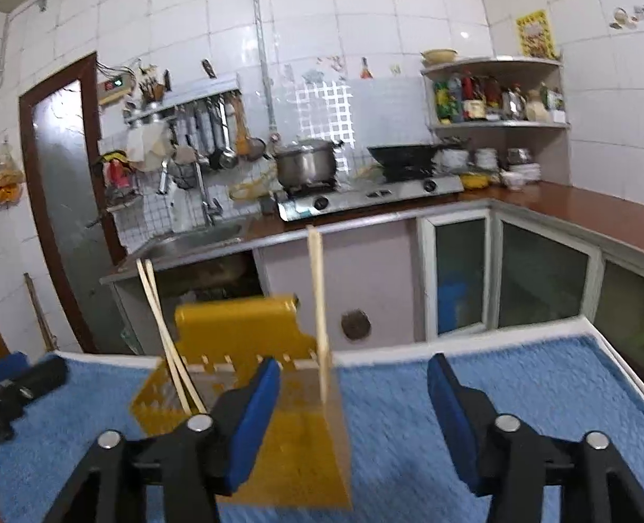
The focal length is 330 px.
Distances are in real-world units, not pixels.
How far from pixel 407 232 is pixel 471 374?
90.4 centimetres

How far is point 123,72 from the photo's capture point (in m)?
1.232

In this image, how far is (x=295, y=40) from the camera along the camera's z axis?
1.354 metres

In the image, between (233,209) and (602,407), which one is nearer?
(602,407)

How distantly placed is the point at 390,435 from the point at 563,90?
1.669 m

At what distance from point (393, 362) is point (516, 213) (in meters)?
0.887

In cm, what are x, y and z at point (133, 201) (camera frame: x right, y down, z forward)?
(-92.4, -30.0, 138.5)

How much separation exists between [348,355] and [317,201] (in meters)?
0.775

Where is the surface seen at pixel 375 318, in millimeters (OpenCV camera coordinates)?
(218, 233, 1302)

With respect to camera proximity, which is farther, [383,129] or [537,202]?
[383,129]

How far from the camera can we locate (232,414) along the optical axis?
0.083 m

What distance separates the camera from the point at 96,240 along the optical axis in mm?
1538

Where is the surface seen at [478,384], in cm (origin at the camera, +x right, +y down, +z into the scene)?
(17.7, 14.0, 32.1)

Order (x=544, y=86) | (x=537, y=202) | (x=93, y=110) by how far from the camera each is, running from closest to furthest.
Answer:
(x=537, y=202) → (x=544, y=86) → (x=93, y=110)

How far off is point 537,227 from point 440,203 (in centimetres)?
37.4

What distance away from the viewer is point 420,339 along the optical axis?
133.8 cm

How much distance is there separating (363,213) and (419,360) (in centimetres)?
79.7

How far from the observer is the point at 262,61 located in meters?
1.357

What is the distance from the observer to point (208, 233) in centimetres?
133.4

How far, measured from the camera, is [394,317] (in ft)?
4.328

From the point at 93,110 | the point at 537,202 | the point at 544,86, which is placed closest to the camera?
the point at 537,202

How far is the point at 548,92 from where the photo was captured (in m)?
1.093

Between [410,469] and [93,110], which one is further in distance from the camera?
[93,110]
